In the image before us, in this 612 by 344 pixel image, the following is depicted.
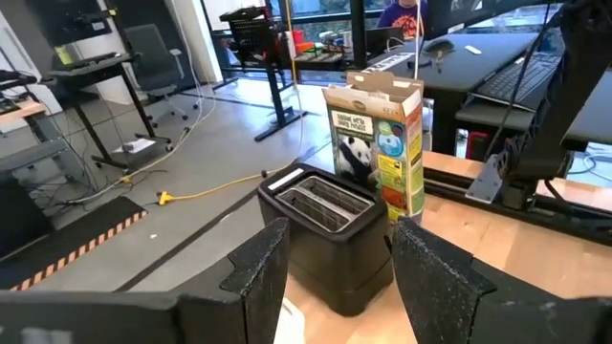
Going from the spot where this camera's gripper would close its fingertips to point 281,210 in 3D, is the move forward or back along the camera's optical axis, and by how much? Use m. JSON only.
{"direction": "forward", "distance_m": 0.371}

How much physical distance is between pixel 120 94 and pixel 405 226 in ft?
16.059

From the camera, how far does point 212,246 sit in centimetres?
188.2

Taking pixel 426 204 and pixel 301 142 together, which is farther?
pixel 301 142

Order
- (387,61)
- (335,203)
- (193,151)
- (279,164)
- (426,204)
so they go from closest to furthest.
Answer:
(335,203) → (426,204) → (387,61) → (279,164) → (193,151)

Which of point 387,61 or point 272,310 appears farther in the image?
point 387,61

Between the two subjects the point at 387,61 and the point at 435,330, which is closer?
the point at 435,330

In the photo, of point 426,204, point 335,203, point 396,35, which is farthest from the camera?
point 396,35

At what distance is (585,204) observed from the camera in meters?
0.569

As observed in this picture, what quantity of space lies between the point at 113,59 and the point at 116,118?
1.637m

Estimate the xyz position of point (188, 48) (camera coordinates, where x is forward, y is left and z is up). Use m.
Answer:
(4.522, 1.768, 1.869)

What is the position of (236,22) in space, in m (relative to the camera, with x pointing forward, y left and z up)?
(2.353, 0.554, 1.170)

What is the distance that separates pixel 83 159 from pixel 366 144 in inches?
144.25

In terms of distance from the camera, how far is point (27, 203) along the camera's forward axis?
209.6 cm

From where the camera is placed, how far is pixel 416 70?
2.889ft

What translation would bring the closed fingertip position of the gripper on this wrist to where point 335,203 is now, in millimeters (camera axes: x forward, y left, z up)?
(371, -30, -24)

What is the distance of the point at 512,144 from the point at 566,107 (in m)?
0.135

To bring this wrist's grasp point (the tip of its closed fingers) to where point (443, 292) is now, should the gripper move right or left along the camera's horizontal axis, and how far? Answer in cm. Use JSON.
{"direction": "right", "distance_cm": 2.0}

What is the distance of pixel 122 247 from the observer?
2.006 m

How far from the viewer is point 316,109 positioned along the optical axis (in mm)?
3541

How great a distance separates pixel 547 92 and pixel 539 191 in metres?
0.246

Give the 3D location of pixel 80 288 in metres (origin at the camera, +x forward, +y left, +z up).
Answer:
(1.756, 1.310, -0.648)

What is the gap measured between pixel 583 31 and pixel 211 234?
6.394ft

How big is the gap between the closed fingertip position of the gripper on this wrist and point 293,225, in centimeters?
36.4

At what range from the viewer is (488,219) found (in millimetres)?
597

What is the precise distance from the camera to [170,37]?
158.35 inches

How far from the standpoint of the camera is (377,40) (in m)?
2.059
